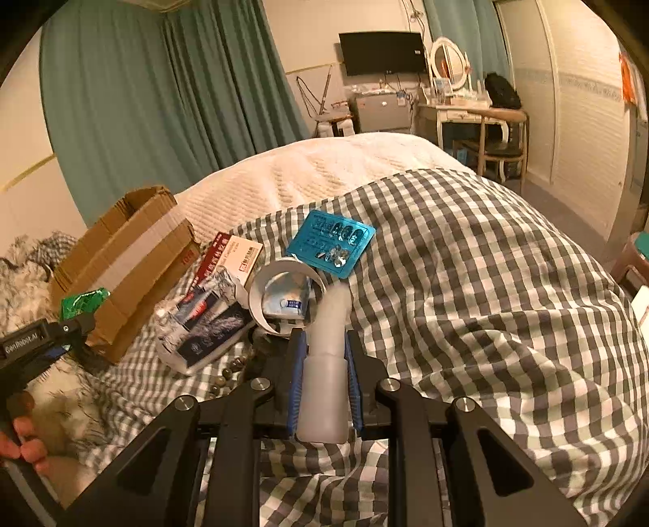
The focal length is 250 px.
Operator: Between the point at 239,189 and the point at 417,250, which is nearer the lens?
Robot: The closer one is the point at 417,250.
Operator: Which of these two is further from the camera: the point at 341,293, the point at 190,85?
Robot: The point at 190,85, it's more distant.
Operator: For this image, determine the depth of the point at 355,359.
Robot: 0.092 m or so.
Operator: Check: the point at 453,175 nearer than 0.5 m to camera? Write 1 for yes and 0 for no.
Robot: 1
